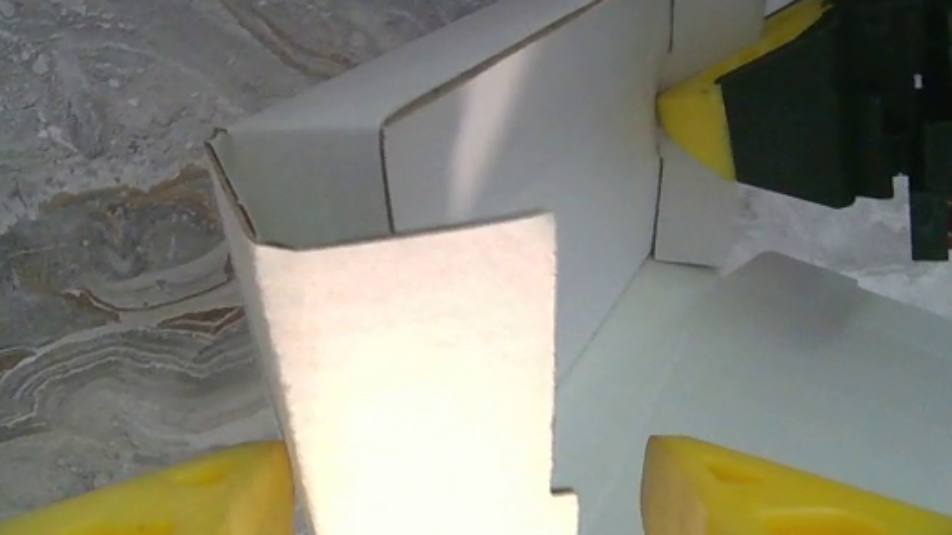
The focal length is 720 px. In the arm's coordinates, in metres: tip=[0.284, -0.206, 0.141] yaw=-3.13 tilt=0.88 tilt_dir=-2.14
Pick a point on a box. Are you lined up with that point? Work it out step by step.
Box: pixel (476, 244)
Spot straight below the gripper: (464, 479)
Offset right in the image ≈ -0.016 m
Offset up in the image ≈ 0.025 m
Image right, in the arm's axes = (cos(yaw), sin(yaw)) = (cos(-3.13), sin(-3.13)) = (-1.000, -0.012)
Image up, in the arm's axes = (-sin(yaw), cos(yaw)) = (0.012, -1.000)
Move = offset right * image right + offset up * image up = -0.016 * (-1.000, -0.012) + 0.025 * (0.012, -1.000) = (0.016, -0.025) m
New position = tip + move = (0.284, -0.206) + (0.016, -0.025) = (0.300, -0.231) m
Distance to move = sqrt(0.016^2 + (-0.025)^2) = 0.030 m
Lined up (within 0.02 m)? 0.030 >= 0.02, so no
